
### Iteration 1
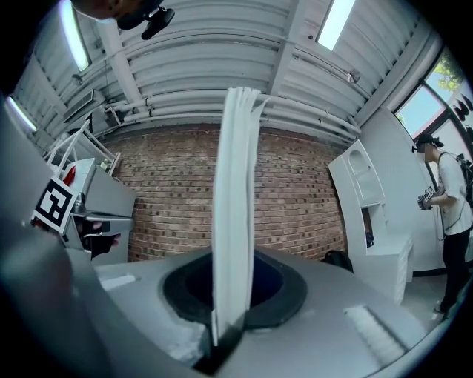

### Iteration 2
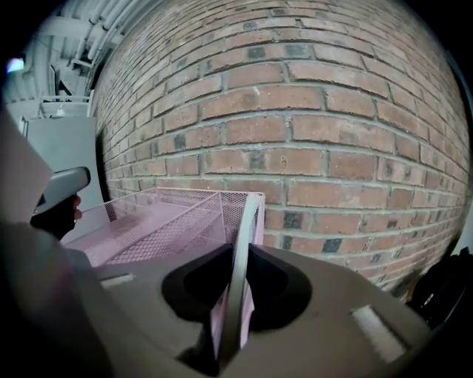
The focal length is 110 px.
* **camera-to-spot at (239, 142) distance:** 20.2cm
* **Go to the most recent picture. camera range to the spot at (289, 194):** 19.6cm
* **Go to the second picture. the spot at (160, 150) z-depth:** 27.1cm
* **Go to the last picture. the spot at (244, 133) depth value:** 19.4cm
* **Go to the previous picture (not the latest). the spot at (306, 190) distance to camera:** 113.9cm
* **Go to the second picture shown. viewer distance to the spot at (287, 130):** 17.0cm
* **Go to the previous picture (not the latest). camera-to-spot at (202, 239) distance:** 86.3cm
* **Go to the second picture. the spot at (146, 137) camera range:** 28.0cm
